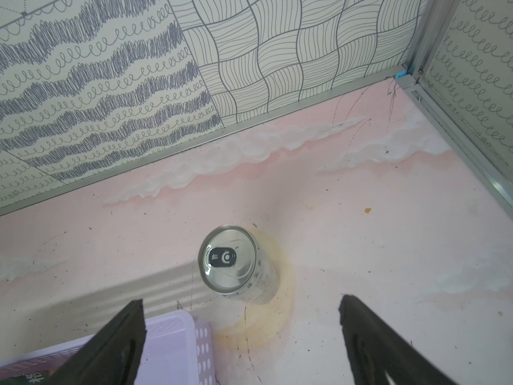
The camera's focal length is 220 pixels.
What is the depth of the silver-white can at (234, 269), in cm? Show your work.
True size ≈ 5.3 cm
Opposite edges: (208, 287), (263, 251)
Size in the image = √((263 − 208)² + (287 − 251)²) = 66 px
Depth = focal length × true size ÷ size in the image = 220 × 5.3 ÷ 66 = 17.7 cm
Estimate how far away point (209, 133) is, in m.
0.491
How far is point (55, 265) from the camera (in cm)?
41.8
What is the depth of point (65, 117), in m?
0.399
